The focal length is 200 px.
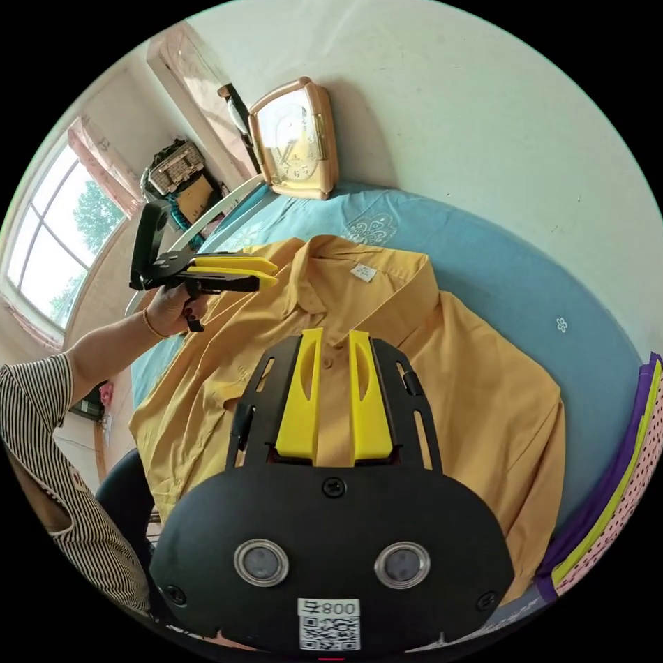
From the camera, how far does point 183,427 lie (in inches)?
10.36

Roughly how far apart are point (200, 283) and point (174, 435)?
30.2 cm

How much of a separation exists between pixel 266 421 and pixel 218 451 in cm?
26.5

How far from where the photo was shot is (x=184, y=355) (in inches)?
12.19

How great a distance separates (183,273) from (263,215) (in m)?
0.449

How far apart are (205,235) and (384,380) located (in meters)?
2.088

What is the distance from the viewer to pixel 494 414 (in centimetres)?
15.1

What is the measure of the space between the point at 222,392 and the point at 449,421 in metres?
0.311

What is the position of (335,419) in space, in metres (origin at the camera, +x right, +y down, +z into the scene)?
(0.004, 0.098, 0.205)

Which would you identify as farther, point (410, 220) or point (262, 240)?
point (262, 240)

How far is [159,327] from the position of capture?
0.188m

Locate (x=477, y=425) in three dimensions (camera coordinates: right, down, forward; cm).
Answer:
(15.0, 9.5, 15.3)

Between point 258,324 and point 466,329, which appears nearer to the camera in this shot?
point 466,329

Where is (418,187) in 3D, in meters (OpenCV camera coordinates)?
(0.184, -0.307, 0.327)

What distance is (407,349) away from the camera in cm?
21.1

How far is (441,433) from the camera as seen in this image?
15.7 centimetres

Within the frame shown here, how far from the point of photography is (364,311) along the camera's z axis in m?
0.259

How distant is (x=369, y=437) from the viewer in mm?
62

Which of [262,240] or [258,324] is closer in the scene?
[258,324]

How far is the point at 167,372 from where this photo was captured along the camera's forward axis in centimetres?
31.0

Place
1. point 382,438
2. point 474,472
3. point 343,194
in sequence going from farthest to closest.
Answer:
point 343,194, point 474,472, point 382,438

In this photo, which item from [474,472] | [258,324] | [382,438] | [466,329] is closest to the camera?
[382,438]

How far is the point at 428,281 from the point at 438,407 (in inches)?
5.51
